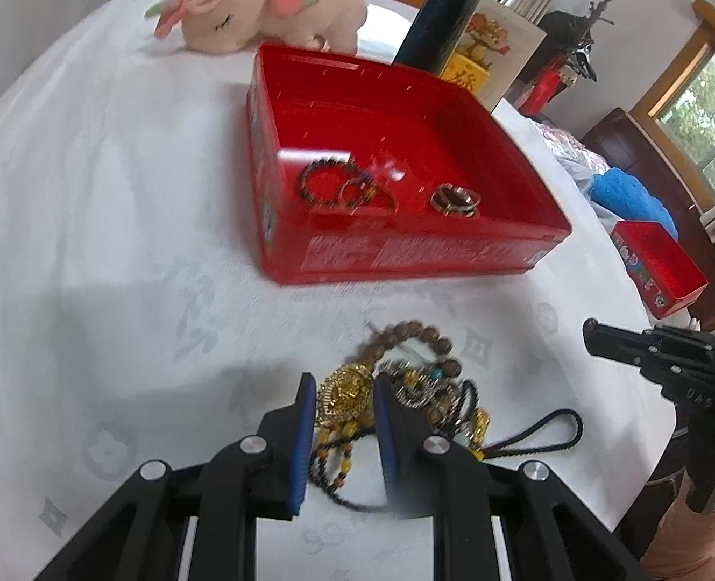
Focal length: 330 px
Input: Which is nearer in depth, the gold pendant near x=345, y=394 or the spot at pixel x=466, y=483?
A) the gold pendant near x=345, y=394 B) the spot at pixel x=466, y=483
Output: B
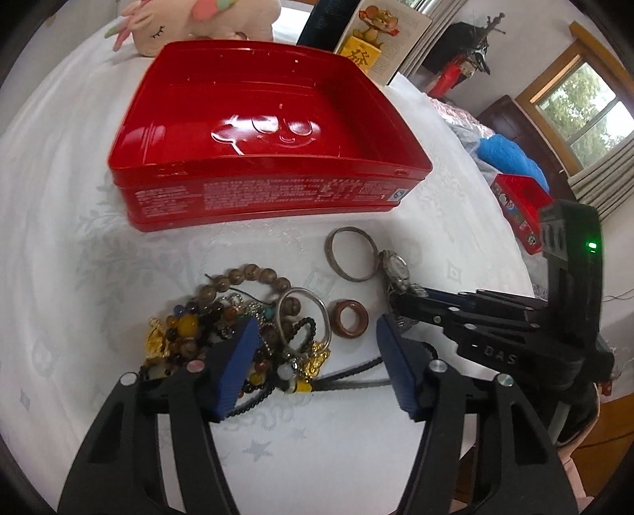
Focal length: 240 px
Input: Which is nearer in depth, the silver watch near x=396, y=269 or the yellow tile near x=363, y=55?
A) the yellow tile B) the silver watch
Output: B
